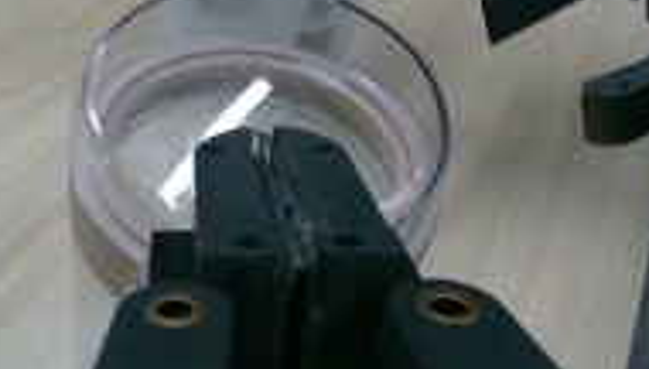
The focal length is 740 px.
nearer to lens (the spot at (145, 59) / the spot at (192, 346)): The spot at (192, 346).
nearer to lens (the spot at (596, 343) / the spot at (548, 80)): The spot at (596, 343).
nearer to lens (the spot at (227, 353) / the spot at (298, 87)): The spot at (227, 353).
the spot at (11, 281) depth estimate: 22.8 cm.
